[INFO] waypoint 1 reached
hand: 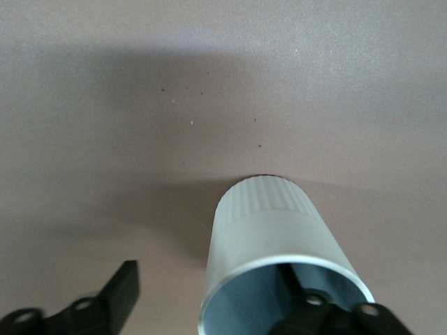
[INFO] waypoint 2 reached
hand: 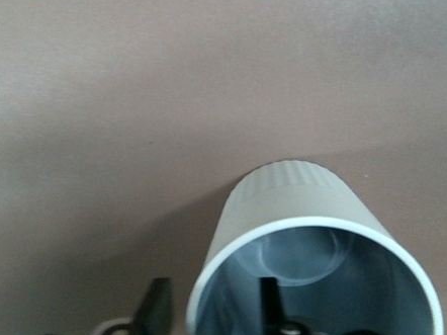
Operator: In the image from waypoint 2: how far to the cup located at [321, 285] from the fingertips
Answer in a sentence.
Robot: Measured at the fingertips, my distance to the cup located at [321, 285] is 7.3 centimeters.
